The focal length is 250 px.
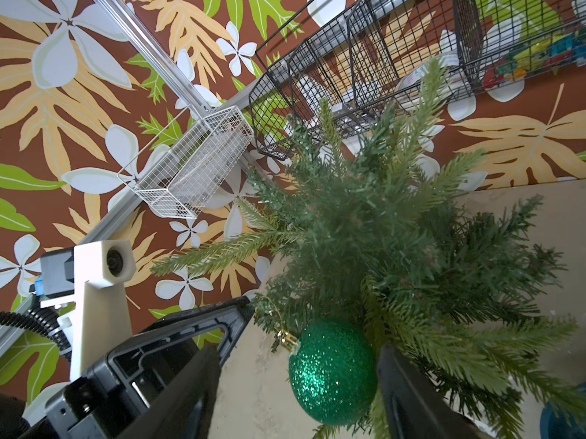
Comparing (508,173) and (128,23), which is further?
(128,23)

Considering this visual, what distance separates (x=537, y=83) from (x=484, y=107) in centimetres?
6.6

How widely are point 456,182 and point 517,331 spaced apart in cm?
13.7

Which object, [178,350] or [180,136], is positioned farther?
[180,136]

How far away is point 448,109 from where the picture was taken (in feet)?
1.43

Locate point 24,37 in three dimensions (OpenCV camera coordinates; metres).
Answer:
(-0.501, -0.316, 0.466)

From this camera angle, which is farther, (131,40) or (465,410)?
(131,40)

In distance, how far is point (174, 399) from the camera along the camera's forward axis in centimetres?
6.8

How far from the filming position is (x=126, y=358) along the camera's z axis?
15.3cm

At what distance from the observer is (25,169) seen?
1.497ft

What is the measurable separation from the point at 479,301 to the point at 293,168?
0.20 m

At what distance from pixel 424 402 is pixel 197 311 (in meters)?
0.17

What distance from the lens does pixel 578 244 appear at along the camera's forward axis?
0.36m

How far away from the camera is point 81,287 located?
0.554 feet

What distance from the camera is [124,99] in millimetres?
575

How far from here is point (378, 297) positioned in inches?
7.58

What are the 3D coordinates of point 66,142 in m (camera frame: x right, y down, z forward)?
(-0.453, -0.143, 0.499)

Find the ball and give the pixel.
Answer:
[332, 374]
